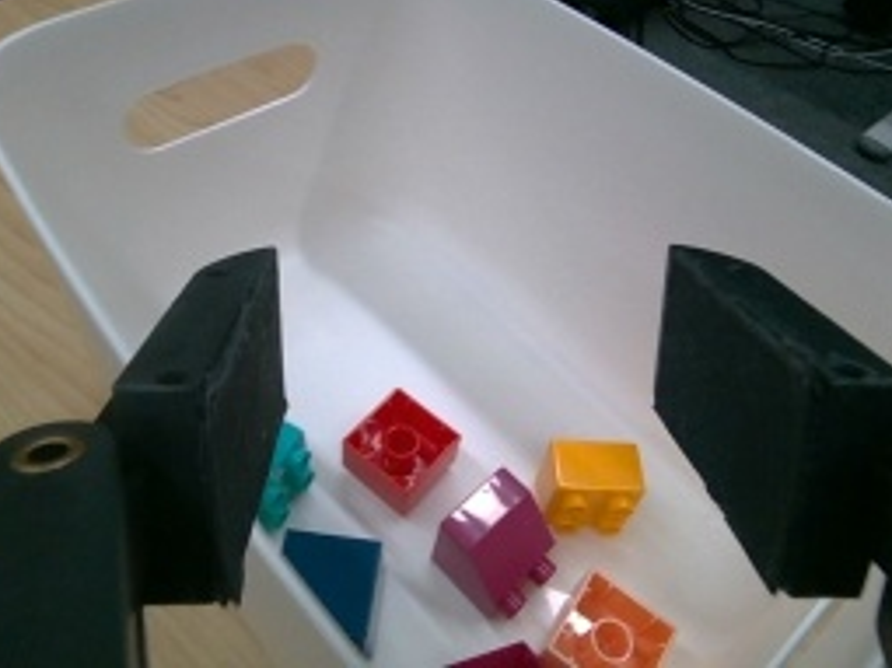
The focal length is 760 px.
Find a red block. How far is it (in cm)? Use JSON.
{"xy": [400, 445], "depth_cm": 28.1}
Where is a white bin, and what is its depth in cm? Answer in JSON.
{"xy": [477, 176], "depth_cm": 32.8}
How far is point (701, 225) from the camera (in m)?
0.250
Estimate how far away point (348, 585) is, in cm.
24.1
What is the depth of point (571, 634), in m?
0.239
